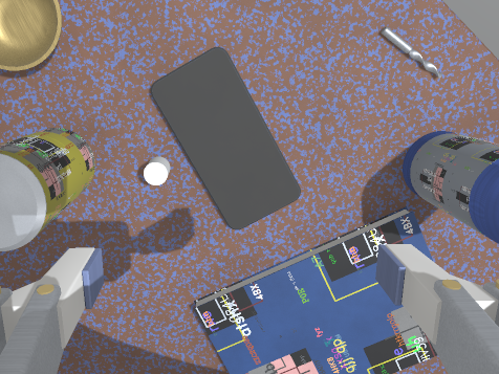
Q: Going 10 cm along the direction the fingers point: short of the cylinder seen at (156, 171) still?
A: Yes.
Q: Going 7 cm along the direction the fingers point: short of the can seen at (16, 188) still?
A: Yes.
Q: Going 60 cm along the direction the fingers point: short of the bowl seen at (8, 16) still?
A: No.
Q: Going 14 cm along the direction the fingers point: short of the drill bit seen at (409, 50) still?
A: Yes.
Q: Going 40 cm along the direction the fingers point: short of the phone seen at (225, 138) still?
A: No.
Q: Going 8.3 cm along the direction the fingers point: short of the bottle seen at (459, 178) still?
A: Yes.
